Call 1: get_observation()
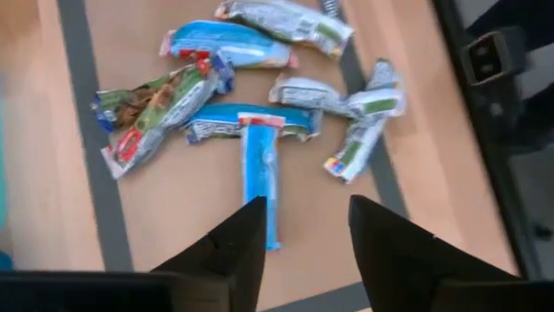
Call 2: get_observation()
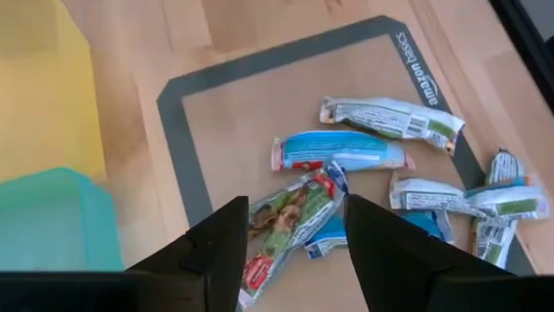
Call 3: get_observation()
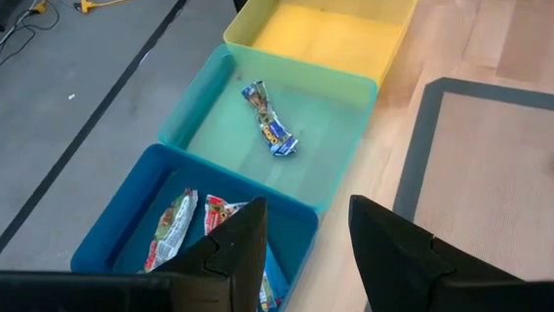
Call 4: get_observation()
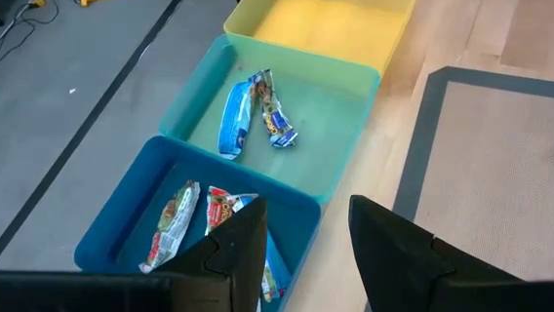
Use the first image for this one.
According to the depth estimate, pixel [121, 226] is 11.5 inches from the camera.
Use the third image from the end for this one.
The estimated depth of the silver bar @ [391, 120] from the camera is 12.2 inches.
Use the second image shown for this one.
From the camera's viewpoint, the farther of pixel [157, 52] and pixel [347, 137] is pixel [157, 52].
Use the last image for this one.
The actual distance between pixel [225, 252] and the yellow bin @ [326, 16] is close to 21.7 inches.
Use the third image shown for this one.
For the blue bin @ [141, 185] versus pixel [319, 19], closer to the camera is the blue bin @ [141, 185].
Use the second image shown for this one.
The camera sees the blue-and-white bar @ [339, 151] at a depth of 11.8 inches.
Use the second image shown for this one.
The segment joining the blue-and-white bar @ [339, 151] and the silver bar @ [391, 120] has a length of 2.4 inches.
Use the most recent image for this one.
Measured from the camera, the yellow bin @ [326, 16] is 21.3 inches away.
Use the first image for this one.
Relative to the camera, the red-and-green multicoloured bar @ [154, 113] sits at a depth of 10.9 inches.
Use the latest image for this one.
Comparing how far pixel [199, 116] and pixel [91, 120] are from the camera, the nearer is pixel [199, 116].
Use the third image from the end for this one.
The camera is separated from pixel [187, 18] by 14.7 inches.
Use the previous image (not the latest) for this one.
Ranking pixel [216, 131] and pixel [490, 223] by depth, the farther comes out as pixel [216, 131].
